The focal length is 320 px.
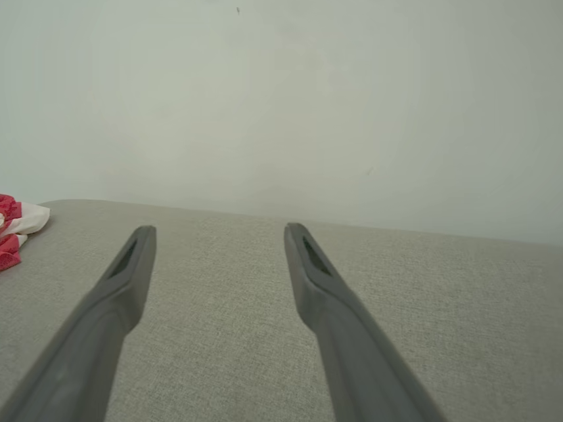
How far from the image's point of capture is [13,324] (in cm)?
23.8

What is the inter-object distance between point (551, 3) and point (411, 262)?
33.0cm

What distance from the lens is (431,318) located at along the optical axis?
233mm

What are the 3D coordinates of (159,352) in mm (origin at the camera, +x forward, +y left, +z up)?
(209, 84, -98)

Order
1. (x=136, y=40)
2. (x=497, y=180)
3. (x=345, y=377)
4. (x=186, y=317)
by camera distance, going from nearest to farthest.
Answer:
1. (x=345, y=377)
2. (x=186, y=317)
3. (x=497, y=180)
4. (x=136, y=40)

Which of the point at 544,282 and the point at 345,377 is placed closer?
the point at 345,377

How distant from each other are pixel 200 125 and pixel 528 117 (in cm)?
45.9

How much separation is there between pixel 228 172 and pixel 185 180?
0.100 metres

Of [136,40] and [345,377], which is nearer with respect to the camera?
[345,377]

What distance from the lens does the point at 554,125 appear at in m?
0.424

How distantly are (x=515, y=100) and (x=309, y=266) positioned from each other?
451 mm

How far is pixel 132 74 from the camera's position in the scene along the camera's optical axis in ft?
1.843

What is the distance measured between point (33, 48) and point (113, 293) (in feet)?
2.606

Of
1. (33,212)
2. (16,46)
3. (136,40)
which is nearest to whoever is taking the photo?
(33,212)

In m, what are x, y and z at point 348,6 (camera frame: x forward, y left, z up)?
(0.433, -0.083, 0.259)

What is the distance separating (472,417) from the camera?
0.172 meters

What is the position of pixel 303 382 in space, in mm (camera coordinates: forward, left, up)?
(191, -13, -102)

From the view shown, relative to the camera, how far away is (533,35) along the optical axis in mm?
396

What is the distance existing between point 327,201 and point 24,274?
43.5 cm

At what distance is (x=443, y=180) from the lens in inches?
19.19

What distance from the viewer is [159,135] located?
59.8cm

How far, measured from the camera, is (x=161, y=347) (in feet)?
0.699

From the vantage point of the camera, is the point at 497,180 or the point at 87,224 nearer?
the point at 87,224
